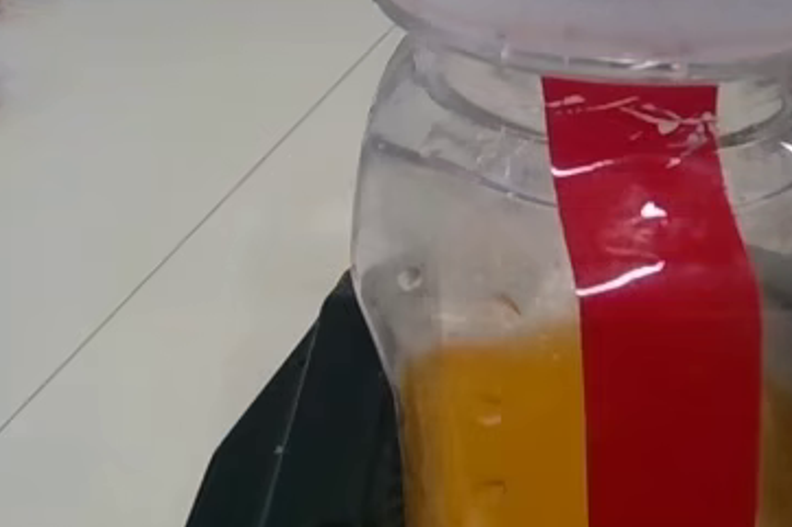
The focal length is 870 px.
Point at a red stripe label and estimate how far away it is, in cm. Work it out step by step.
Position in the image: (664, 278)
Edge pixels: (584, 401), (759, 389)
Size in pixels = sqrt((759 - 584)^2 + (401 - 389)^2) = 175 px
Actual size ≈ 1.2 cm
Distance from the camera = focal length * actual size / size in pixels = 870 * 1.2 / 175 = 6.0 cm
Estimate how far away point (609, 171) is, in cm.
6.3
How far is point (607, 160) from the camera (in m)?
0.063
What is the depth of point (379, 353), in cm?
6.9
